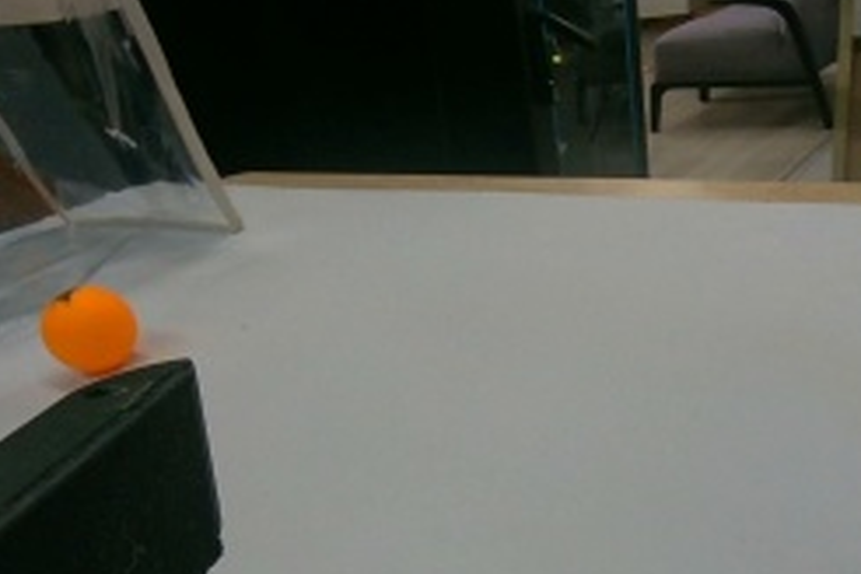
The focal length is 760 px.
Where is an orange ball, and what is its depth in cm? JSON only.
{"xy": [89, 323], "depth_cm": 34.3}
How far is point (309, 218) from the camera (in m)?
0.538
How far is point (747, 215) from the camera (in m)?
0.414
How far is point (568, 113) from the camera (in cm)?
187.3
